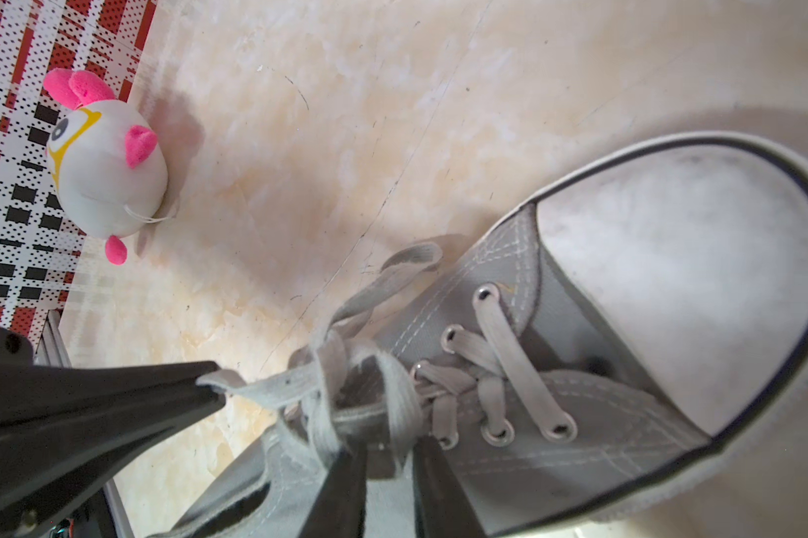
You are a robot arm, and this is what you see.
| L/R of the pink-striped plush toy w.r.t. gripper | left |
| in-plane offset from the gripper axis to the grey canvas sneaker (metres; count right and down as positive) | (+0.061, -0.035) |
| forward reach from the fingertips to the grey canvas sneaker (metres) | 0.009 |
| fingers-to-pink-striped plush toy vertical offset, tool frame (metres; use signs: + is down) | -0.049 |
